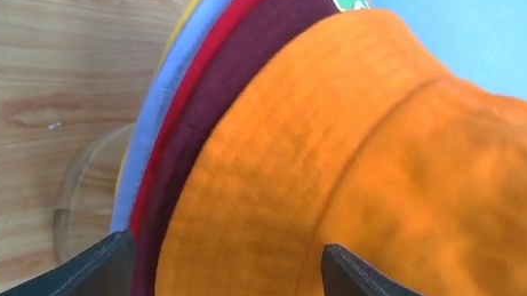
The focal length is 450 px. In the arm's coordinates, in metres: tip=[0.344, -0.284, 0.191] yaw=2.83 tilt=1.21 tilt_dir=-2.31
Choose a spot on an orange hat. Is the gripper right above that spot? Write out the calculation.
Orange hat: pixel (354, 144)
Spot straight below the gripper: (181, 246)
Error right in the image ≈ 0.029 m
Error up in the image ≈ 0.037 m
Image right, in the arm's axes = (cos(yaw), sin(yaw)) = (cos(2.83), sin(2.83)) = (-0.952, 0.307)
Image up, in the arm's axes = (-sin(yaw), cos(yaw)) = (-0.307, -0.952)
Move = error right × image right + error up × image up = 0.029 × (-0.952, 0.307) + 0.037 × (-0.307, -0.952) = (-0.039, -0.026) m
Goal = tip + move = (0.344, -0.284) + (-0.039, -0.026) = (0.305, -0.310) m
Length of the move = √((-0.039)² + (-0.026)²) = 0.047 m
Lined up (within 0.02 m)? 0.047 ≥ 0.02, so no
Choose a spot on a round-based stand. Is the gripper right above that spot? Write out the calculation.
Round-based stand: pixel (82, 209)
Spot straight below the gripper: (181, 246)
Error right in the image ≈ 0.036 m (measured in the arm's xy plane; from this camera angle, the point appears left of the landing spot)
Error up in the image ≈ 0.025 m
Image right, in the arm's axes = (cos(yaw), sin(yaw)) = (cos(2.83), sin(2.83)) = (-0.952, 0.307)
Image up, in the arm's axes = (-sin(yaw), cos(yaw)) = (-0.307, -0.952)
Move = error right × image right + error up × image up = 0.036 × (-0.952, 0.307) + 0.025 × (-0.307, -0.952) = (-0.042, -0.013) m
Goal = tip + move = (0.344, -0.284) + (-0.042, -0.013) = (0.302, -0.297) m
Length of the move = √((-0.042)² + (-0.013)²) = 0.044 m
Lined up (within 0.02 m)? 0.044 ≥ 0.02, so no
